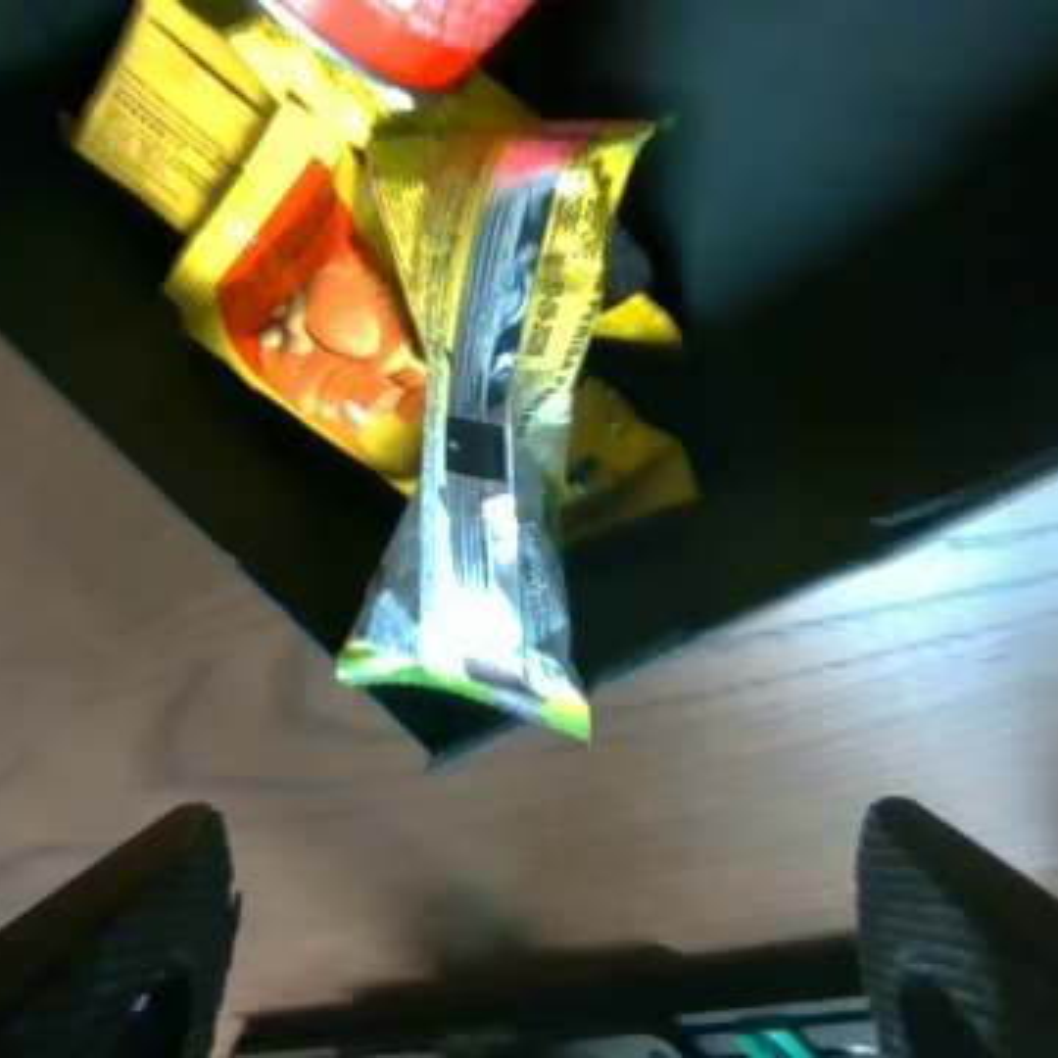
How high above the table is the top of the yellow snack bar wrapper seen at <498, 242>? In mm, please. 90
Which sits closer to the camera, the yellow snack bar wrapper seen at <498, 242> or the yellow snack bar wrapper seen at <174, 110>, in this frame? yellow snack bar wrapper seen at <498, 242>
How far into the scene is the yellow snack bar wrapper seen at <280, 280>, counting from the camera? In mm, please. 202
